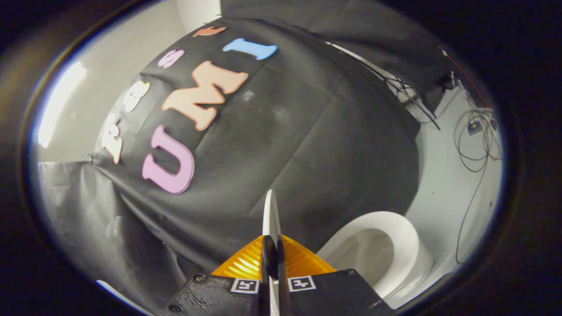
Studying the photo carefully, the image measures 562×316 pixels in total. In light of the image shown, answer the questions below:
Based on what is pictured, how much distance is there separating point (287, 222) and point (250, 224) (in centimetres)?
14.2

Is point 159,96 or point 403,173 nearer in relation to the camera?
point 403,173

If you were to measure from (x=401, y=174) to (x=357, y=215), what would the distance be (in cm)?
27.1

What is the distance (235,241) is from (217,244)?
3.91 inches

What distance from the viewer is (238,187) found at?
563 millimetres

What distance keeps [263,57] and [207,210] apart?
2.705ft

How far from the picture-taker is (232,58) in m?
0.590

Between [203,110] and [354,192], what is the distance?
0.721 metres

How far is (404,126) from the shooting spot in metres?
0.514

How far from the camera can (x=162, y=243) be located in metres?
0.447

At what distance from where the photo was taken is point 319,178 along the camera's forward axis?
538 mm

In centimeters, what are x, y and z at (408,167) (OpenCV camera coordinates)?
(55.2, 3.4, 50.2)

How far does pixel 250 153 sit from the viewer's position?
0.565 m

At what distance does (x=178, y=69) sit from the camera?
613mm

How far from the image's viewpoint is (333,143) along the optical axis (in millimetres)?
537

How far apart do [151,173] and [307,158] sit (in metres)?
0.759

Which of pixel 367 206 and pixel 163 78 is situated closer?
pixel 367 206

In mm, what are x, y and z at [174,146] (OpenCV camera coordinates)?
(-485, -69, 588)

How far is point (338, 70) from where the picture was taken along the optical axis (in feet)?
1.770

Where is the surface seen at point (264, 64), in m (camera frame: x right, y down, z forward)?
(-0.068, -0.486, 0.574)
